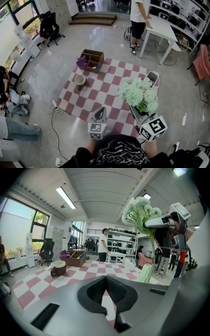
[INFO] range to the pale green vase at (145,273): 0.16 m.
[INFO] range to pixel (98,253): 1.66 m.
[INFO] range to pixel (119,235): 3.13 m.
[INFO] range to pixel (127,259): 0.42 m.
